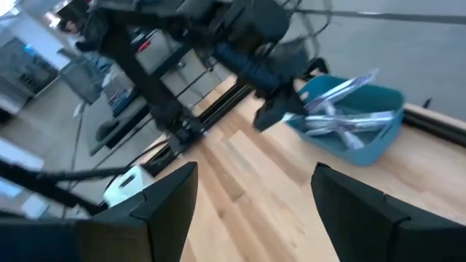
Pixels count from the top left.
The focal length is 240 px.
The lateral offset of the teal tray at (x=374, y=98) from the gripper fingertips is 262 mm right.
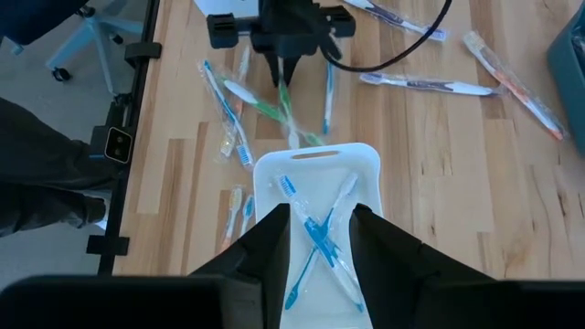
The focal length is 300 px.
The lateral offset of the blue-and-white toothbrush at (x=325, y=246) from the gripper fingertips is 30 mm right.
